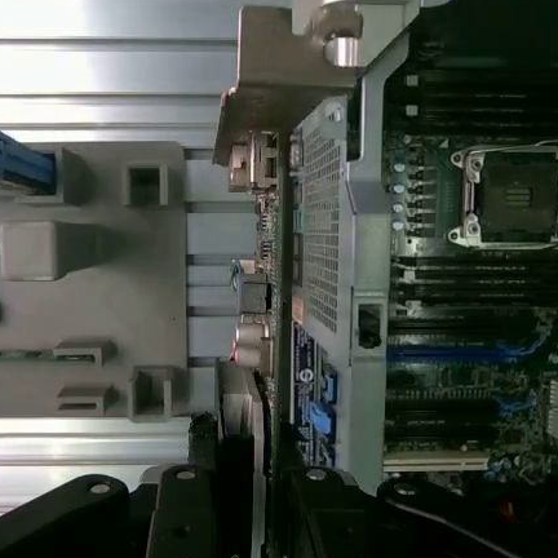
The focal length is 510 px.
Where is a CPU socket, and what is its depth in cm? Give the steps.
Pixel: (519, 187)
Edges: (514, 248), (517, 146)
Apparent span = √((517 − 514)² + (248 − 146)²) = 102 px
Real span ≈ 7.4 cm
Distance from the camera = focal length × real span / apparent span = 510 × 7.4 / 102 = 37.0 cm
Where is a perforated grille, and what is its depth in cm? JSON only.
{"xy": [320, 151], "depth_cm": 28.4}
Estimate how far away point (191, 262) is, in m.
0.39
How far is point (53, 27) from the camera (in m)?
0.37
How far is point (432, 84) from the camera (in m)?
0.36
